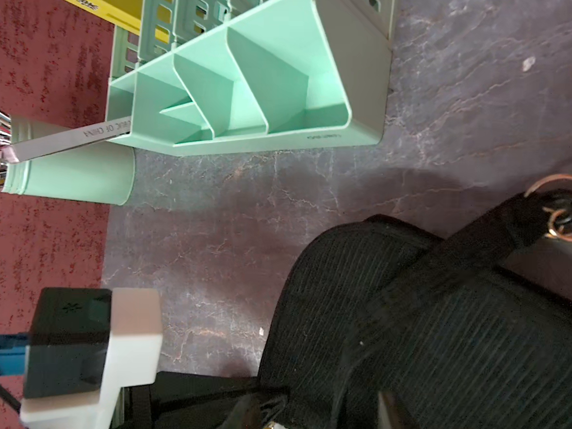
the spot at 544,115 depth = 171 mm
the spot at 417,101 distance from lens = 225 mm
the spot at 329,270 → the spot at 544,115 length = 147 mm
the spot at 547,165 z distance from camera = 167 mm
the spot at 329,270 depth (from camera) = 208 mm
